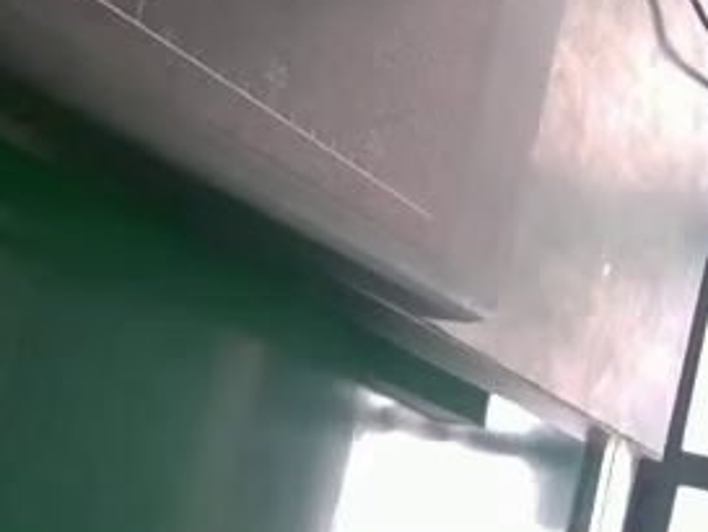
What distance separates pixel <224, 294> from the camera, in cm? 34.8 cm
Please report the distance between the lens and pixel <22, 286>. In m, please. 0.269 m
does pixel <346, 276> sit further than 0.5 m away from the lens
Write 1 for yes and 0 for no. 0
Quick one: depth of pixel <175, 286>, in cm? 32.6 cm
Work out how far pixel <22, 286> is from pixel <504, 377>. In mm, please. 253 mm
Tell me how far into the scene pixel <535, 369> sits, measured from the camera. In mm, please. 487 mm
